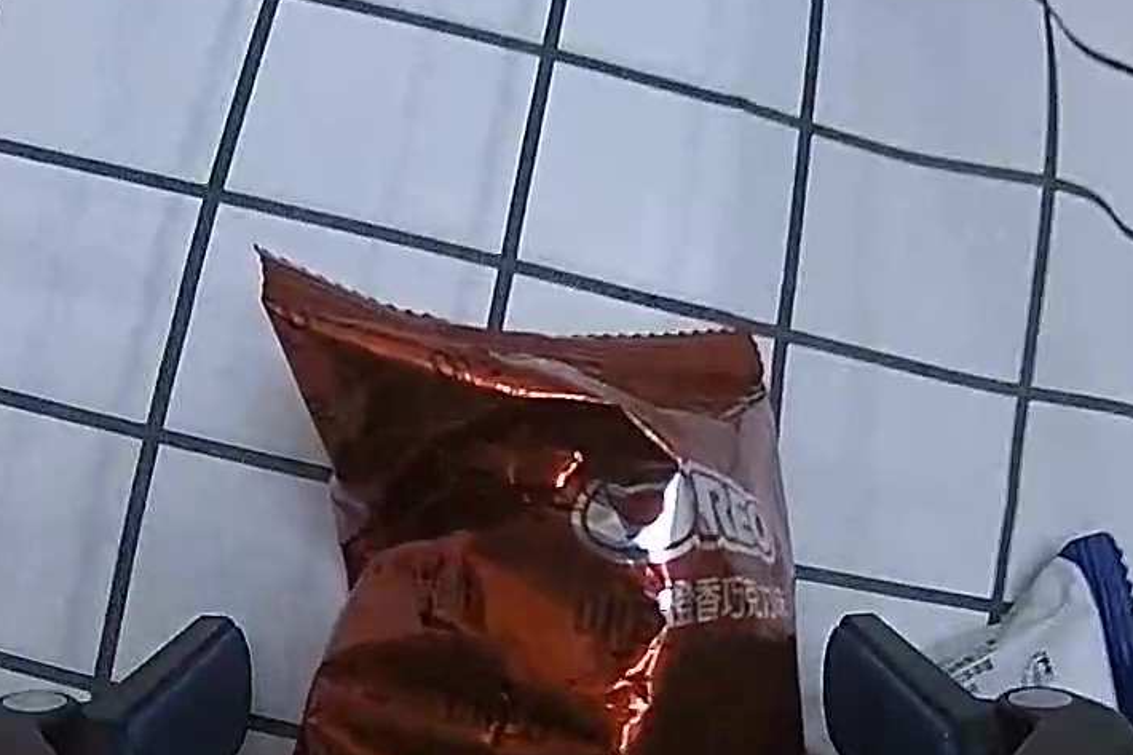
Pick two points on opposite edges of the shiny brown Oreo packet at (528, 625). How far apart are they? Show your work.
True size ≈ 5.0 cm
Edge pixels: (338, 617), (794, 638)
Size in pixels = sqrt((794 - 338)^2 + (638 - 617)^2) = 456 px
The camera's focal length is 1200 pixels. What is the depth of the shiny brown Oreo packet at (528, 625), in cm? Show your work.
Depth = focal length * true size / size in pixels = 1200 * 5.0 / 456 = 13.2 cm
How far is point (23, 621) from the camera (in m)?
0.160
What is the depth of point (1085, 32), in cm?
22.1
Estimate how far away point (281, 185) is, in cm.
18.1
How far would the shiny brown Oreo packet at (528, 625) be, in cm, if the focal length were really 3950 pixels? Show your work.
Depth = focal length * true size / size in pixels = 3950 * 5.0 / 456 = 43.3 cm
